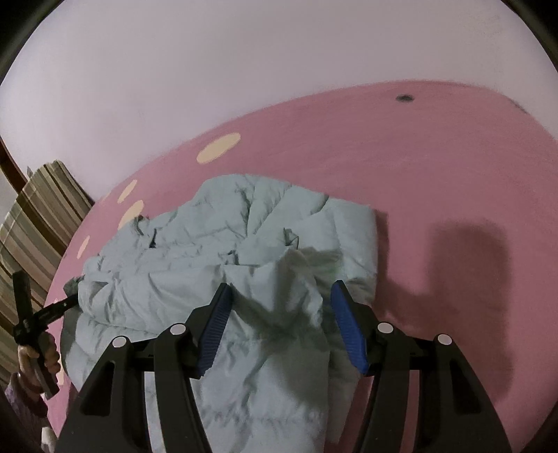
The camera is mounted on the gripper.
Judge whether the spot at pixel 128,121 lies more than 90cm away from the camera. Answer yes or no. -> no
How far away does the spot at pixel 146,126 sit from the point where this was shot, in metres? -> Around 0.553m.
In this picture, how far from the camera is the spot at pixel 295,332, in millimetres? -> Close to 122mm.
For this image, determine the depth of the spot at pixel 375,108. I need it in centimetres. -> Estimated at 29.0cm.
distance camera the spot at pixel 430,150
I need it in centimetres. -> Close to 19.4cm.
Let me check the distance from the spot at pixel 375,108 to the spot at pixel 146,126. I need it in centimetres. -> Just about 67.2cm.
